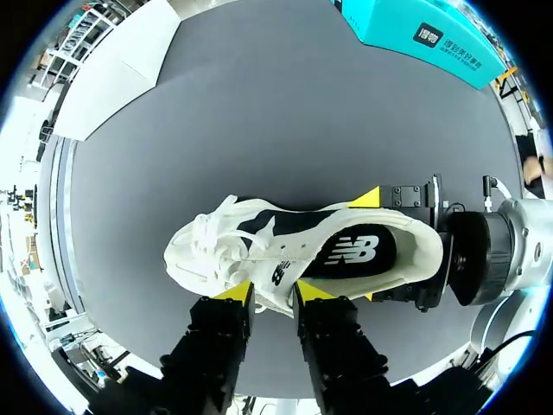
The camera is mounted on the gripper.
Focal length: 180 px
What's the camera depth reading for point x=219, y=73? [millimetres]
229 mm
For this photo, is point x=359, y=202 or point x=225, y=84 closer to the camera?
point x=359, y=202
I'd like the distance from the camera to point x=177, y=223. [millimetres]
243 mm
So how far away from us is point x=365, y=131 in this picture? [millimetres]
204 mm
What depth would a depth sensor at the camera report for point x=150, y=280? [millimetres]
257 mm
